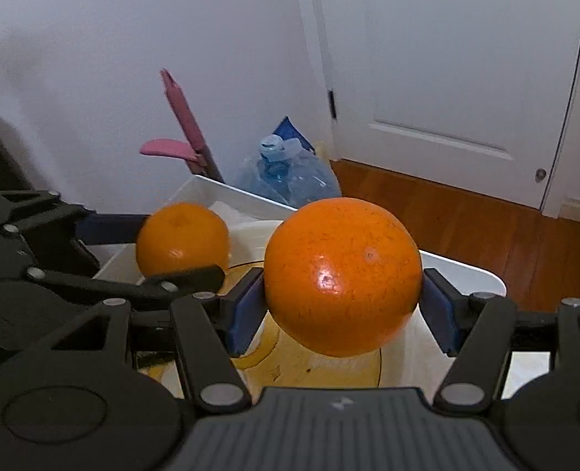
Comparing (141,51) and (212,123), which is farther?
(212,123)

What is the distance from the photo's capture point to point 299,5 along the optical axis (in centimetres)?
110.7

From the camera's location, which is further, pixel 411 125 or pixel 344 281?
pixel 411 125

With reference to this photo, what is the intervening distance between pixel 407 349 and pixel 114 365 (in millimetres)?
225

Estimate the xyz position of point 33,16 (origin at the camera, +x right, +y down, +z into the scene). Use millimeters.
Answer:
(-457, -347, 523)

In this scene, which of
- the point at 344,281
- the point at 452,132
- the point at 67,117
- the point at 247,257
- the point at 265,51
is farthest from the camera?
the point at 452,132

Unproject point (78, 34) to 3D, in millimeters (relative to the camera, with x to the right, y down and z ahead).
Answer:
(-404, -350, 616)

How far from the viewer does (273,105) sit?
3.910ft

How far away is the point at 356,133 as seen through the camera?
1.401 m

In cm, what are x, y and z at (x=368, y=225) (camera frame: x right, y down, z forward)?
(2.5, -0.3, 12.8)

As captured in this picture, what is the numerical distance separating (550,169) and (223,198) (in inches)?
43.45

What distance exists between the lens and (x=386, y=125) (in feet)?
4.280

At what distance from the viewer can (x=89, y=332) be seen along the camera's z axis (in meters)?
0.085

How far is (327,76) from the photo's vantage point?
127.7 centimetres

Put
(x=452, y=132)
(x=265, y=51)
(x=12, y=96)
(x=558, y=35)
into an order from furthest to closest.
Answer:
(x=452, y=132) > (x=265, y=51) > (x=558, y=35) > (x=12, y=96)

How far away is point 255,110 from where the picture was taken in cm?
113.6

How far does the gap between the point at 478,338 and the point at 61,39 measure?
2.552 ft

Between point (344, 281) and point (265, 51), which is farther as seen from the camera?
point (265, 51)

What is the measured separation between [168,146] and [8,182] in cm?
25.9

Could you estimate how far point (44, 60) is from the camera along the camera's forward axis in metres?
0.580

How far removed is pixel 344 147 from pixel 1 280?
4.671ft

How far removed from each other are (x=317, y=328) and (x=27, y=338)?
0.106 metres

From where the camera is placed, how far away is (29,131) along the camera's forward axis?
61.0 cm
